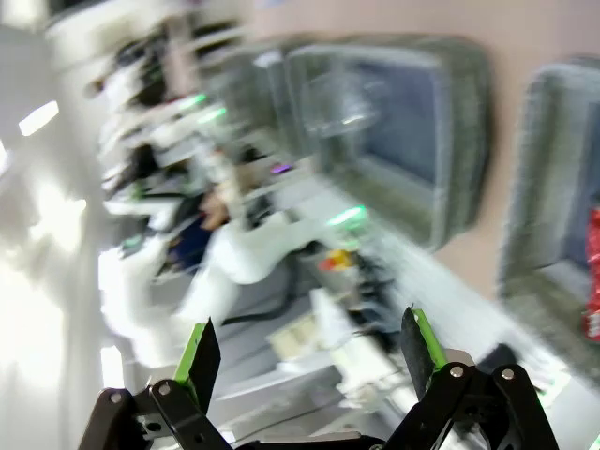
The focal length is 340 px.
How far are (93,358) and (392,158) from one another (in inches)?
125.26

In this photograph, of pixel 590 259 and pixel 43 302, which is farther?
pixel 43 302

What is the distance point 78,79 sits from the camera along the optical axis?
4361mm

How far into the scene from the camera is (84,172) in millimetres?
4658

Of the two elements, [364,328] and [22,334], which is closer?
[364,328]

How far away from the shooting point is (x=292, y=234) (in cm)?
88.5

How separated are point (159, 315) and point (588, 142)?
2.942 ft

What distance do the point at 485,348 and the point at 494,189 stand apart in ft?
1.56

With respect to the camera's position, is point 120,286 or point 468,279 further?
point 120,286

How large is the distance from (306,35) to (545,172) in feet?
1.57

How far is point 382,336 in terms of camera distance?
3.558 ft

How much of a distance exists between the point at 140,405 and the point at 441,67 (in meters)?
0.30

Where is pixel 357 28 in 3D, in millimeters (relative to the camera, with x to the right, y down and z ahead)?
(83, -291, 419)

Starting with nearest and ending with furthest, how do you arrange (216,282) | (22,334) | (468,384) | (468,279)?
(468,384)
(468,279)
(216,282)
(22,334)

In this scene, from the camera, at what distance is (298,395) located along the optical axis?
8.301 feet

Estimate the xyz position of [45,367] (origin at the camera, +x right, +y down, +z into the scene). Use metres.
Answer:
(-1.791, 0.941, 1.812)

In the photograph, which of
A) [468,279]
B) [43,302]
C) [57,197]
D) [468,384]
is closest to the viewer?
[468,384]

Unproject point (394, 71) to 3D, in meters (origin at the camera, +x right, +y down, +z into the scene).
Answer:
(0.121, -0.207, 0.391)

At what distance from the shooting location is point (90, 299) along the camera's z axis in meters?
3.13

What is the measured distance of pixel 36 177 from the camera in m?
2.78

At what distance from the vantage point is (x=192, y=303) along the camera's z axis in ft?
2.76

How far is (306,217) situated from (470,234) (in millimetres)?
541

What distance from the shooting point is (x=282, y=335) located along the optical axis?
3.04 meters
